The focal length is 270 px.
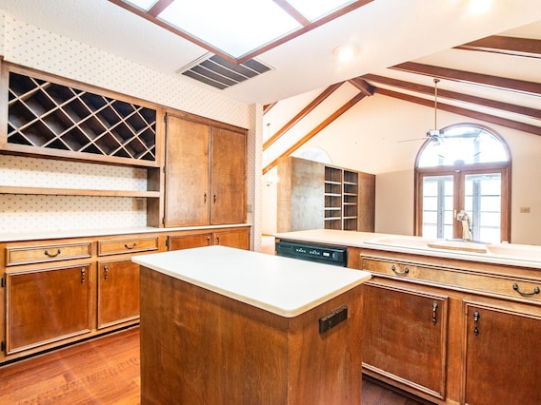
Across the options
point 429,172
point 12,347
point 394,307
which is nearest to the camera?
point 394,307

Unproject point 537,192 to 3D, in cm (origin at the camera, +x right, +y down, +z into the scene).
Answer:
(552, -21, 548)

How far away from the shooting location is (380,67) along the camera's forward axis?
2.83 m

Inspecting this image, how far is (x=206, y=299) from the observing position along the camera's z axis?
1.17m

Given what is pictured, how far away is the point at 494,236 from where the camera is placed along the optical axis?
19.7 feet

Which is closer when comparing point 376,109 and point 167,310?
point 167,310

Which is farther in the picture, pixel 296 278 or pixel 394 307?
pixel 394 307

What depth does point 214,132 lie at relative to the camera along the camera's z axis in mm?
3559

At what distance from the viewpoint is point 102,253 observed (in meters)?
2.53

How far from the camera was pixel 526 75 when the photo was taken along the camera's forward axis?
347 centimetres

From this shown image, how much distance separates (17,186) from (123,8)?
166 centimetres

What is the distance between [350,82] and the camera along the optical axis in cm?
651

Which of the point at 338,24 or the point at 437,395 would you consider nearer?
the point at 437,395

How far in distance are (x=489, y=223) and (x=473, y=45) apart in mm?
4664

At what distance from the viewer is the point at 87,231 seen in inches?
104

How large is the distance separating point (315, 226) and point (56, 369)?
4459 millimetres

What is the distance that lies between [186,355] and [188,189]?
89.4 inches

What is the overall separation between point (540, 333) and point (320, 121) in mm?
8079

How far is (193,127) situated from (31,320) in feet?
7.72

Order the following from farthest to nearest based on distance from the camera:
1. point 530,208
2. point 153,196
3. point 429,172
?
1. point 429,172
2. point 530,208
3. point 153,196

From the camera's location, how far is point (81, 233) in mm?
2508

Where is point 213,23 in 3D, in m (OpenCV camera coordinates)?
(-0.44, -1.40, 2.16)

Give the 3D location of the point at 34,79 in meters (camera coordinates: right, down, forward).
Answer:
(-1.96, -1.03, 2.35)
